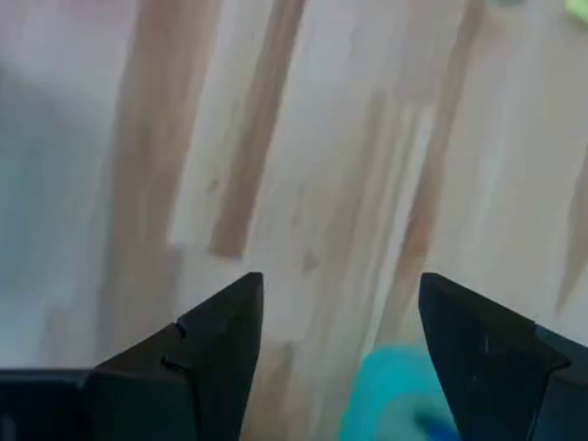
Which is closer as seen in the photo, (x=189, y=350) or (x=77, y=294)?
(x=189, y=350)

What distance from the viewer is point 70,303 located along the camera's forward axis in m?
0.23

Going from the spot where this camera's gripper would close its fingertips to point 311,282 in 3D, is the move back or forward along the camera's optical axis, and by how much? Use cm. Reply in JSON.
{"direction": "forward", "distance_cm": 12.4}

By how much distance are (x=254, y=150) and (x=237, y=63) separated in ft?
0.16

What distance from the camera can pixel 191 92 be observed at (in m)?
0.23

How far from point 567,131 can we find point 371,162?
0.392 ft

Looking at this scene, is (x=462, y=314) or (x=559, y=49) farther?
(x=559, y=49)

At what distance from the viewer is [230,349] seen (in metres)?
0.07

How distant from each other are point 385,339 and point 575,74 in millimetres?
193

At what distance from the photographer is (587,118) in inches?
8.91

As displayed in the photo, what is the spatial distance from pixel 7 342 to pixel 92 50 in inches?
6.83

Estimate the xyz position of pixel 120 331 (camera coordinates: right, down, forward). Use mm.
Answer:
(-101, 65, 235)

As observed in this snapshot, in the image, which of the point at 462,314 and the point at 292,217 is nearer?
the point at 462,314

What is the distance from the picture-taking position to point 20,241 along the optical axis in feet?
0.76

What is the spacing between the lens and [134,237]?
0.758 feet

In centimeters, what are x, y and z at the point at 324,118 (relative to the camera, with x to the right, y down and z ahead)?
(1.7, -5.8, 22.7)

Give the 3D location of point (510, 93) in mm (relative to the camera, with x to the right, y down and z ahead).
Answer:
(127, -74, 225)

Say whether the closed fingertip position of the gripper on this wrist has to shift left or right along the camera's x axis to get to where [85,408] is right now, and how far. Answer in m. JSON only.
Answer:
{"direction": "left", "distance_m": 0.034}

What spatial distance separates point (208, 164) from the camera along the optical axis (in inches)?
8.99

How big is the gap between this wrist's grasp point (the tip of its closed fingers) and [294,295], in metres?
0.13

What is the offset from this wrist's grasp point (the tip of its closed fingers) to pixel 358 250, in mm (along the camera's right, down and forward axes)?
(23, -2, 123)

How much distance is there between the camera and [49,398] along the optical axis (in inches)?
1.41

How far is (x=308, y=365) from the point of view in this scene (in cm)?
23.6

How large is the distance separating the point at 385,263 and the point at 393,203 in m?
0.04

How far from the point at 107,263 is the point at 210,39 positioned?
140mm
